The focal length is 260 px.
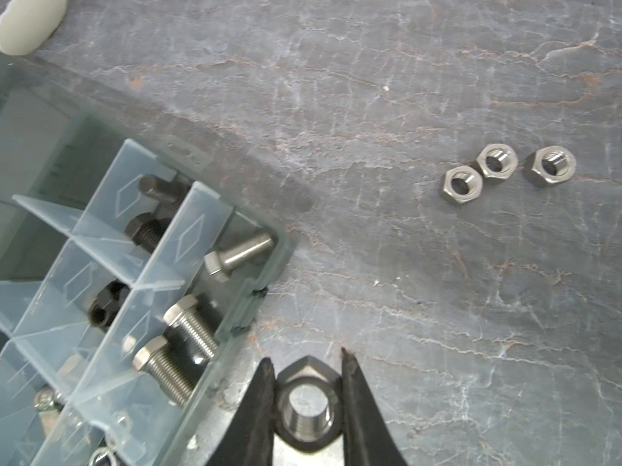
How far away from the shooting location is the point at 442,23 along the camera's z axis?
213 millimetres

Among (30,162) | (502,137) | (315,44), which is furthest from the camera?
(30,162)

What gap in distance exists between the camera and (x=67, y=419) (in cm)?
16.2

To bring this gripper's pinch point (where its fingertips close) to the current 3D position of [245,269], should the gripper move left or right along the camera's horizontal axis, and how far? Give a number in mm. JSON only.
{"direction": "left", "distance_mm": 49}

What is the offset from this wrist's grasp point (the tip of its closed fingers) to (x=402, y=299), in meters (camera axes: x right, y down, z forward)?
(0.067, -0.003, 0.095)

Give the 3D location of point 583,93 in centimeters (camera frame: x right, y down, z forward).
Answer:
(19.6, -9.5, 18.9)

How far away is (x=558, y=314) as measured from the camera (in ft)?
0.572

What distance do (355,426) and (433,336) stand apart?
138 mm

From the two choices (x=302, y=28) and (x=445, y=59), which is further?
(x=302, y=28)

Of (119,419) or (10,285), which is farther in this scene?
(10,285)

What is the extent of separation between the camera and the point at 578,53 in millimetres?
193

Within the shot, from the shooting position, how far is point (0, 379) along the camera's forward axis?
179 mm

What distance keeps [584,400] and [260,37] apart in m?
0.350

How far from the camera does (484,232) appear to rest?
0.188 meters

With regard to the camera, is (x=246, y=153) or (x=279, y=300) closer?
(x=279, y=300)

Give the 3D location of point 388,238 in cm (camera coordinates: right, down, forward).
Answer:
(5.8, 0.3, 19.8)

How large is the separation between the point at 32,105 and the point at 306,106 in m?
0.303

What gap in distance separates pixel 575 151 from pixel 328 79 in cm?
18.7

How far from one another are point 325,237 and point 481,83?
16.3 centimetres

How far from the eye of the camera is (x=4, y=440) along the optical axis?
0.186 metres

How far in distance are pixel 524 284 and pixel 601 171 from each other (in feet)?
0.295

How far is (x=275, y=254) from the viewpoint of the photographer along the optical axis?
16.6 cm

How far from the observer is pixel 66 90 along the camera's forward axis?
268 mm

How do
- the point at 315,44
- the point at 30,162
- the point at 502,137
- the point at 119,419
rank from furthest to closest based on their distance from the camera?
the point at 30,162 → the point at 315,44 → the point at 502,137 → the point at 119,419

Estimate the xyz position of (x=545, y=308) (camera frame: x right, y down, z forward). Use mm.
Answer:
(152, 46, 176)

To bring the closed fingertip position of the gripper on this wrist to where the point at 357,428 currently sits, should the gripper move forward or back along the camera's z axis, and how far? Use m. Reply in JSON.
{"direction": "back", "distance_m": 0.029}

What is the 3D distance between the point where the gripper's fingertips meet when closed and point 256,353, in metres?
0.119
